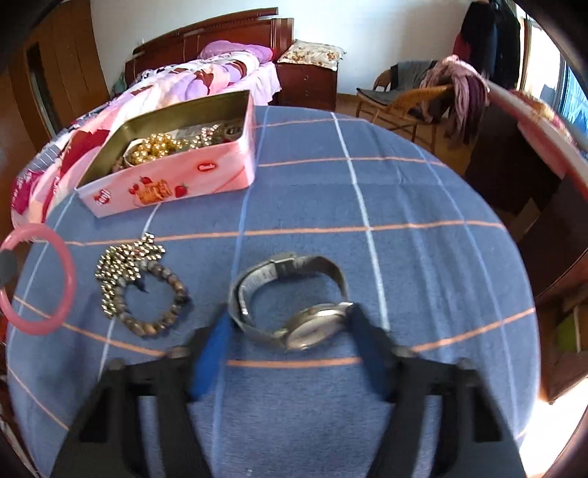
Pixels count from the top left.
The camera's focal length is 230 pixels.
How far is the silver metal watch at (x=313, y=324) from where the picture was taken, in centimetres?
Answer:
Roughly 10.1 centimetres from the viewpoint.
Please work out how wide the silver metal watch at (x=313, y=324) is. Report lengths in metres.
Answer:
Approximately 0.064 metres.
